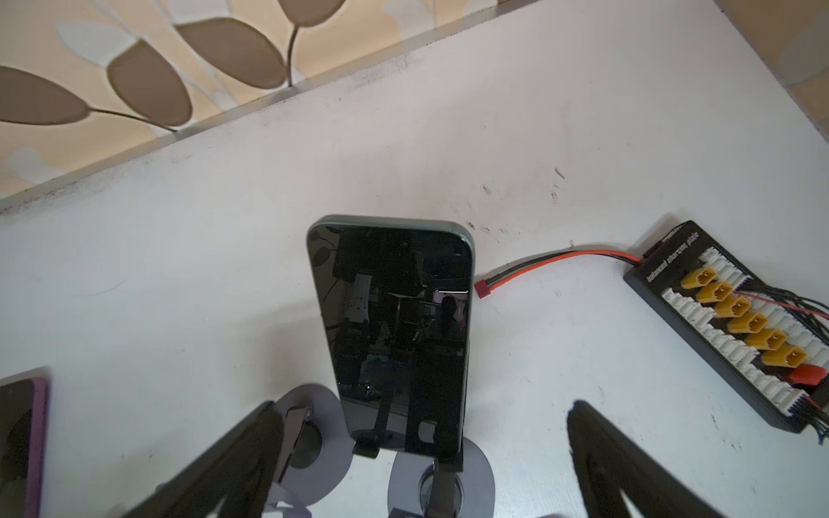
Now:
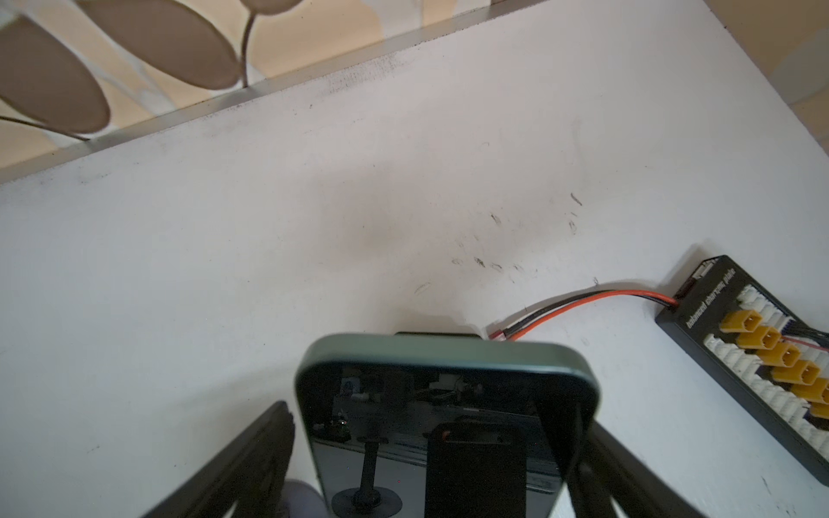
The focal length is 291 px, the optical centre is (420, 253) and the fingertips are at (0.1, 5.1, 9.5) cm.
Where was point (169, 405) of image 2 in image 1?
[230, 325]
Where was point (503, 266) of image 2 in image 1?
[490, 229]
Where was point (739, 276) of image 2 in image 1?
[702, 239]
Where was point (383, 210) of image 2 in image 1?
[394, 182]
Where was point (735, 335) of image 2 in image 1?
[696, 290]
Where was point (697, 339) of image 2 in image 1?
[656, 292]
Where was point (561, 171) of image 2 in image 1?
[548, 150]
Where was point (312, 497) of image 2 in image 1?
[331, 398]
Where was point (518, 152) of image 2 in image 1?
[511, 134]
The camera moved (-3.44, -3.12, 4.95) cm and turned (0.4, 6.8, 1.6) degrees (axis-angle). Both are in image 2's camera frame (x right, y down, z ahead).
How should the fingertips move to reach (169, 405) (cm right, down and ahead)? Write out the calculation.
Same point in image 1: (230, 325)
Lens distortion: small
Without the rotation = (230, 325) rotated by (-0.4, -6.8, -1.6) degrees = (178, 340)
Parallax in y = 340 - 405 = -65 px
Pixels from centre = 340 - 253 = 87 px
Depth = (focal length × move down - pixels from centre × move ahead) / parallax = (291 × (-3.12) - 87 × 4.95) / (-65) = (-907.92 - 430.65) / (-65) = -1338.57 / (-65) = 20.6 cm
Right of the camera ≈ -17.9 cm
Down from the camera ≈ 10.1 cm
From the fingertips = (right, down, depth) - fingertips = (-17.9, 10.1, 20.6) - (0.1, 5.1, 9.5) = (-18.0, 5.0, 11.1) cm
Would closing now pinch that exact spot? no
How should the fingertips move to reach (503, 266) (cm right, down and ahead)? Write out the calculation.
Same point in image 1: (490, 229)
Lens distortion: small
Without the rotation = (490, 229) rotated by (-0.4, -6.8, -1.6) degrees = (454, 230)
Parallax in x = 454 - 503 = -49 px
Pixels from centre = 454 - 420 = 34 px
Depth = (focal length × move right - pixels from centre × move ahead) / parallax = (291 × (-3.44) - 34 × 4.95) / (-49) = (-1001.04 - 168.3) / (-49) = -1169.34 / (-49) = 23.9 cm
Right of the camera = (x - centre x) × depth / focal length = (503 - 420) × 23.9 / 291 = 6.8 cm
Down from the camera = (y - centre y) × depth / focal length = (266 - 253) × 23.9 / 291 = 1.1 cm
From the fingertips = (right, down, depth) - fingertips = (6.8, 1.1, 23.9) - (0.1, 5.1, 9.5) = (6.7, -4.0, 14.4) cm
Would closing now pinch that exact spot? no
